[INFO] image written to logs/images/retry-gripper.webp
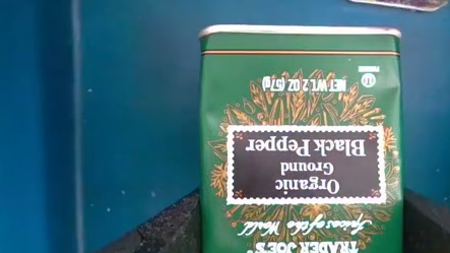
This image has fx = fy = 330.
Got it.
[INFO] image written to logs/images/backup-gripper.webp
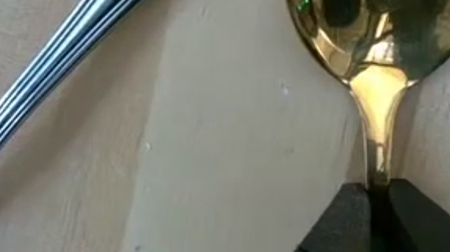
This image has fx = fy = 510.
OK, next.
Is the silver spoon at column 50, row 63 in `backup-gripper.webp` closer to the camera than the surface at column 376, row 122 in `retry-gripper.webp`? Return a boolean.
false

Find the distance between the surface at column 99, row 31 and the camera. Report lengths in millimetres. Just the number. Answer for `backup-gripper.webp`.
109

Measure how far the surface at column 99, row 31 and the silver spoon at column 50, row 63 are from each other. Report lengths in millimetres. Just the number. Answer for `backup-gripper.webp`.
12

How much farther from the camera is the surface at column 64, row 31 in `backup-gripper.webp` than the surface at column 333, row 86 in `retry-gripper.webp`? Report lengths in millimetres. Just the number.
25

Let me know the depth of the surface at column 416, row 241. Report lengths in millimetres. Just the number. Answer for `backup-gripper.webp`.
73

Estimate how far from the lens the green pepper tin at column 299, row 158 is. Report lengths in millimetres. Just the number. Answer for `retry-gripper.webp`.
84

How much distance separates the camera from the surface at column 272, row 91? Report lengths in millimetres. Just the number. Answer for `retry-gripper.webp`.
88

